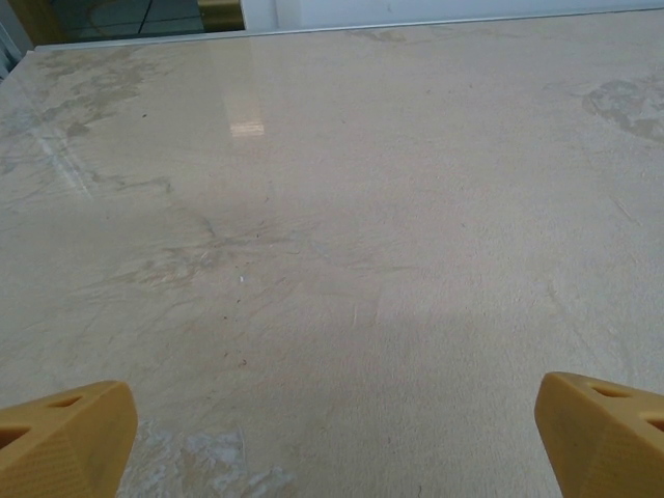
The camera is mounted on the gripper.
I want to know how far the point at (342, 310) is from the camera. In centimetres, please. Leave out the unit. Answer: 18.6
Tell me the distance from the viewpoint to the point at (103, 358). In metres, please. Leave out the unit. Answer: 0.175
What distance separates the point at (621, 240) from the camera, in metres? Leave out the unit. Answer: 0.204
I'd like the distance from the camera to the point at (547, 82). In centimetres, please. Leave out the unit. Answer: 30.1
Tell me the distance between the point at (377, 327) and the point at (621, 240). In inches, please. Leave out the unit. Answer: 5.4
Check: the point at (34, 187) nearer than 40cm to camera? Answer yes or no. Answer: Yes.
